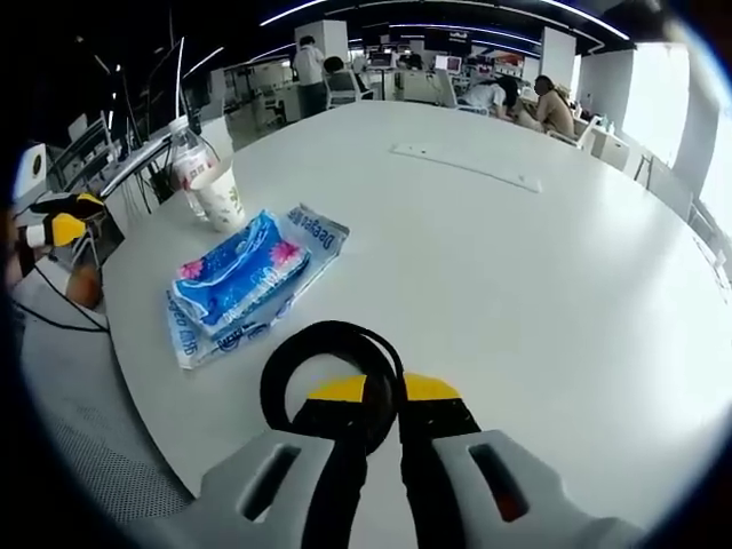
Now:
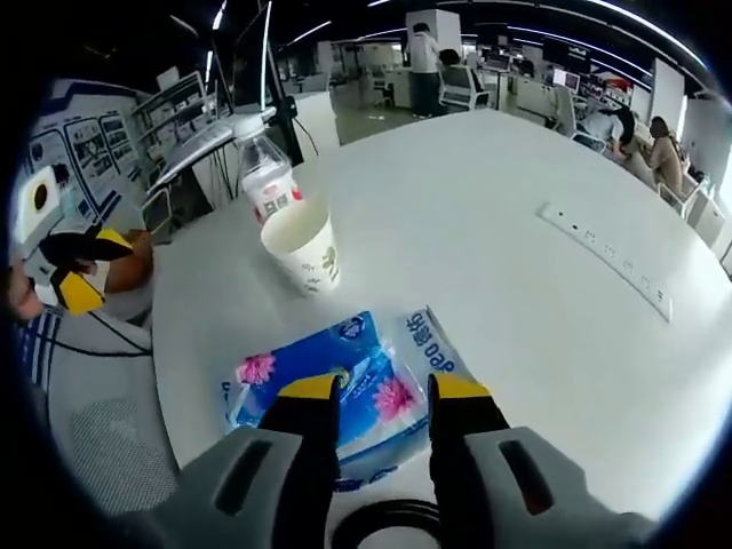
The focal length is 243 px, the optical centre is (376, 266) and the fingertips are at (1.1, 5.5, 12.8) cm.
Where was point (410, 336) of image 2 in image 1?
[290, 221]
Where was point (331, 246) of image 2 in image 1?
[234, 187]
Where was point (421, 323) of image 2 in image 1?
[297, 212]
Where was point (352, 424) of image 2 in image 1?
[256, 273]
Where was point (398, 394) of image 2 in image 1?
[286, 250]
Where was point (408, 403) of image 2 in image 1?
[294, 253]
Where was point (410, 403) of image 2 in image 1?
[294, 252]
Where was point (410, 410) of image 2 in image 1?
[295, 257]
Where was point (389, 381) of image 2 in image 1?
[279, 245]
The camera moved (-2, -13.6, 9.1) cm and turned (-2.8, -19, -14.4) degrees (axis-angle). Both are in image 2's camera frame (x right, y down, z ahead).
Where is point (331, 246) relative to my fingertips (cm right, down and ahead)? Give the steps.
In image 1: (234, 187)
Lens distortion: too large to triangulate
Estimated depth ~ 21.5 cm
Right of the camera = (x - centre x) * depth / focal length = (331 - 376) * 21.5 / 243 = -4.0 cm
Down from the camera = (y - centre y) * depth / focal length = (246 - 266) * 21.5 / 243 = -1.8 cm
Offset = (right, down, depth) - fingertips = (-4.0, -1.8, 21.5) - (1.1, 5.5, 12.8) = (-5.1, -7.3, 8.7) cm
Between the fingers? no
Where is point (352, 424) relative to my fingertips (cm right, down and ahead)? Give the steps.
In image 1: (256, 273)
Lens distortion: too large to triangulate
Estimated depth ~ 14.4 cm
Right of the camera ~ -1.7 cm
Down from the camera ~ 11.2 cm
Offset = (right, down, depth) - fingertips = (-1.7, 11.2, 14.4) - (1.1, 5.5, 12.8) = (-2.8, 5.7, 1.6) cm
Between the fingers? no
